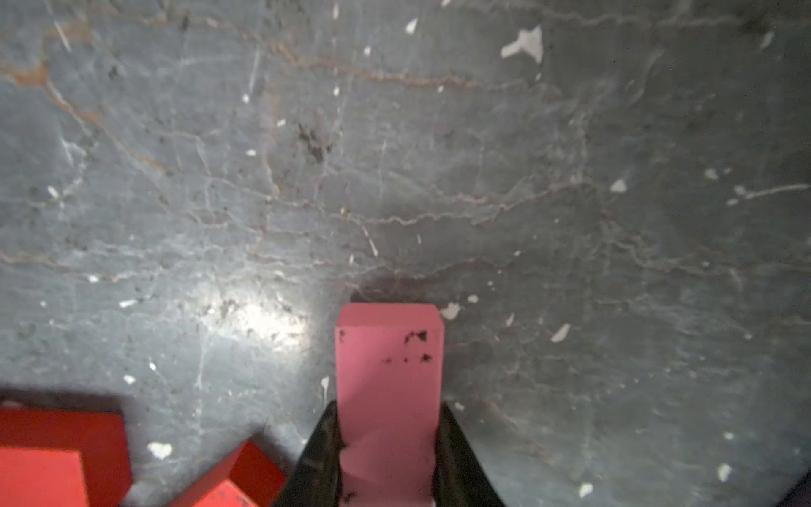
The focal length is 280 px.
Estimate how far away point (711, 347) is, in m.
0.095
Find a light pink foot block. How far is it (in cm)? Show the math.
Pixel: (390, 339)
Endpoints: (338, 405), (439, 405)
Apparent size = 439 - 338 = 101 px
Physical size ≈ 3.1 cm
Depth = focal length * physical size / apparent size = 280 * 3.1 / 101 = 8.6 cm
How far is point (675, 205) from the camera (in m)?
0.085
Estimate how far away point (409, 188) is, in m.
0.085
